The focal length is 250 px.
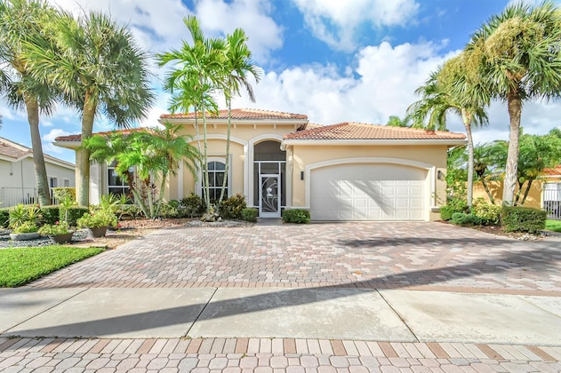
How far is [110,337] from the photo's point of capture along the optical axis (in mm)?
2924

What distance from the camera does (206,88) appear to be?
34.3 ft

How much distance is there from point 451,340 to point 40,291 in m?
6.02

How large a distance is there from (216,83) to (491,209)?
12711 mm

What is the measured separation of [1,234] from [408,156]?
54.3ft

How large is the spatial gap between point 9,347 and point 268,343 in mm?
2808

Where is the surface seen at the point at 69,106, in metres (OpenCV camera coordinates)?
(-10.97, -4.19, 13.26)

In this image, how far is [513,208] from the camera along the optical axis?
9288mm

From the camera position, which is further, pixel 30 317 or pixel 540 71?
pixel 540 71

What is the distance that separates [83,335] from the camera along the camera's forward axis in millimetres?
2960

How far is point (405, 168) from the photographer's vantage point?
12581mm

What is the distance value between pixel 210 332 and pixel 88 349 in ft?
4.14

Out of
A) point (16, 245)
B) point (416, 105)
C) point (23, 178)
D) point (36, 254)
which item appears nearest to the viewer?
point (36, 254)

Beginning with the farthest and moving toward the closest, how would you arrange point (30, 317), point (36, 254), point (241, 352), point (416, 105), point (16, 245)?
point (416, 105)
point (16, 245)
point (36, 254)
point (30, 317)
point (241, 352)

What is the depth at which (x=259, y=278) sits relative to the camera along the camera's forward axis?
483 centimetres

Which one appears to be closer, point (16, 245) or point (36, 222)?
point (16, 245)

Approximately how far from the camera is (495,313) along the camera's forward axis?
11.5 feet

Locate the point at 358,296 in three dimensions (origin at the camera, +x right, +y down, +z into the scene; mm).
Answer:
(1237, 1734, 4013)

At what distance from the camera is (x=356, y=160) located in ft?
41.0

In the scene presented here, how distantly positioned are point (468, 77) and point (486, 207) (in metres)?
5.50

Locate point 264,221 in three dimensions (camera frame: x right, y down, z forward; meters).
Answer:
(-0.77, 1.70, 12.34)

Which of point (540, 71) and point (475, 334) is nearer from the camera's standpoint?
point (475, 334)

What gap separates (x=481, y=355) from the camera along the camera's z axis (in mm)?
2660
